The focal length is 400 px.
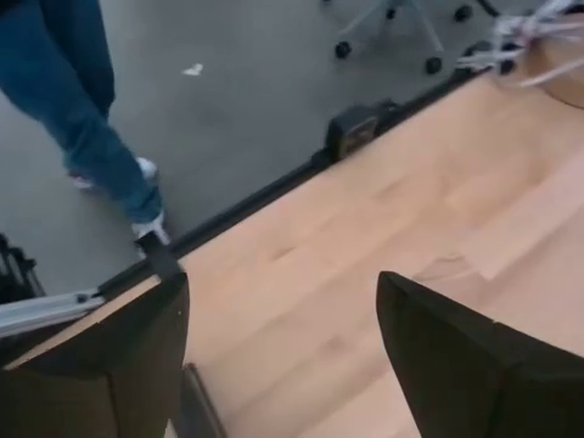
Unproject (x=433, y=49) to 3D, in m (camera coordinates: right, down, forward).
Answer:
(0.595, -0.721, 1.743)

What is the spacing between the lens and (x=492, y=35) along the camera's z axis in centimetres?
55.2

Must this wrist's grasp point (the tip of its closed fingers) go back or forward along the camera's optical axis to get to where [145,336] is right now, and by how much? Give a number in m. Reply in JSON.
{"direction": "back", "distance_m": 0.042}

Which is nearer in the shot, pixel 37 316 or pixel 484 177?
pixel 37 316

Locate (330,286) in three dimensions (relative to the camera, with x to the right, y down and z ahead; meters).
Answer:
(0.036, 0.067, 0.395)

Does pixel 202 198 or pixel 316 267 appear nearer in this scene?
pixel 316 267

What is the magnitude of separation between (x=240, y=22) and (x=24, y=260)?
1.56 meters

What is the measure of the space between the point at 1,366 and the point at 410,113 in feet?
1.70

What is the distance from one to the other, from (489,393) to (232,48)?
1.81 metres

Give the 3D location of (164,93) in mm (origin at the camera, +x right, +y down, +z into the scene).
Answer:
(-512, -506, 1540)

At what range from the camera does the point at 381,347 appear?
374mm

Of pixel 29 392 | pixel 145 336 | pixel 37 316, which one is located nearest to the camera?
pixel 29 392

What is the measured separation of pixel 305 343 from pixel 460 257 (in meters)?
0.18

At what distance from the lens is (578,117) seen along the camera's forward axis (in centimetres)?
52.5

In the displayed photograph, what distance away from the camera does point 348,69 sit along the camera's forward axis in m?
1.67

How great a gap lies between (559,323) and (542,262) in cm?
6.1

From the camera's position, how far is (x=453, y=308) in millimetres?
84

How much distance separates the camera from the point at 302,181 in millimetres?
449

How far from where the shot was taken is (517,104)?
528 millimetres

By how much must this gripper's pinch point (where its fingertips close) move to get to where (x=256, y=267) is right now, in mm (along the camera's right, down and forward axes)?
(-36, 29, 288)

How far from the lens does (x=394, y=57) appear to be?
171.5cm

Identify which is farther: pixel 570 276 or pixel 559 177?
pixel 559 177

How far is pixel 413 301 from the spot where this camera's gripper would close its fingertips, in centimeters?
3.4

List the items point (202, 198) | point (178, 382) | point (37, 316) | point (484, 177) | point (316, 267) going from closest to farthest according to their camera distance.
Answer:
point (178, 382), point (37, 316), point (316, 267), point (484, 177), point (202, 198)

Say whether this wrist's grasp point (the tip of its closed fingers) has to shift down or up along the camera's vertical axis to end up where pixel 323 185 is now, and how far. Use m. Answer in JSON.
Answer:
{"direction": "up", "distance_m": 0.057}

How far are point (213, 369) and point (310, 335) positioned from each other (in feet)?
0.31

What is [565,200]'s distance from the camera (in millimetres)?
466
